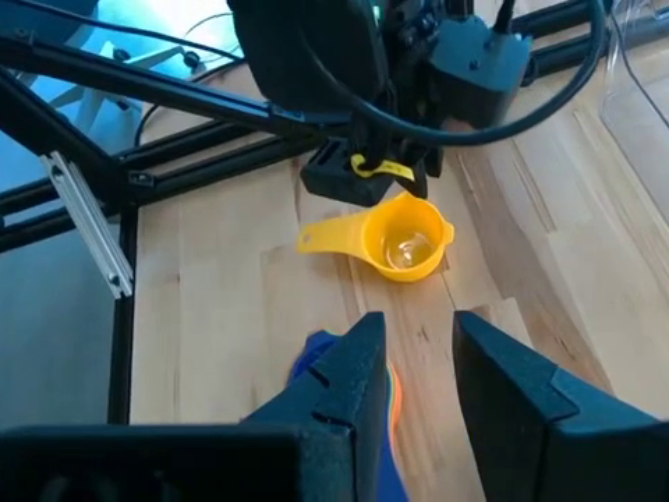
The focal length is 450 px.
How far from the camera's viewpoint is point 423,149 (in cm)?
29.3

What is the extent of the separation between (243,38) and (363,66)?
5.1 cm

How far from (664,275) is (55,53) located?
512 millimetres

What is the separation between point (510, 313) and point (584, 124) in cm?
20.5

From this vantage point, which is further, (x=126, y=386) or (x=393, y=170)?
(x=126, y=386)

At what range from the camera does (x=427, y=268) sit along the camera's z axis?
1.231ft

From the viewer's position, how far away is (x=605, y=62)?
436 mm

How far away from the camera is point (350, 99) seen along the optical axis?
20.2cm

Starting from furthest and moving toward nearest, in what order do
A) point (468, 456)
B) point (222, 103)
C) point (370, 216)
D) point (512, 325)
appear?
point (222, 103) > point (370, 216) > point (512, 325) > point (468, 456)

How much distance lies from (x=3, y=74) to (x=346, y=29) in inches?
13.34

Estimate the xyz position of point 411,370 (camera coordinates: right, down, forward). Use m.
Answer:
(0.065, 0.098, 0.366)

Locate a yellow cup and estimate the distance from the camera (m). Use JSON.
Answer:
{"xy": [406, 250], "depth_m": 0.411}

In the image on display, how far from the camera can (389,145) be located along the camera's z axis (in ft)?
0.871

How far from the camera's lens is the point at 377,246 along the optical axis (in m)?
0.405

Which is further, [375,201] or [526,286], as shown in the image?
[526,286]

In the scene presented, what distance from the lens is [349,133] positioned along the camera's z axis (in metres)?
0.269

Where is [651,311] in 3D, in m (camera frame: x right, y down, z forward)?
(0.247, 0.047, 0.326)

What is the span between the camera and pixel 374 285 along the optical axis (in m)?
0.409
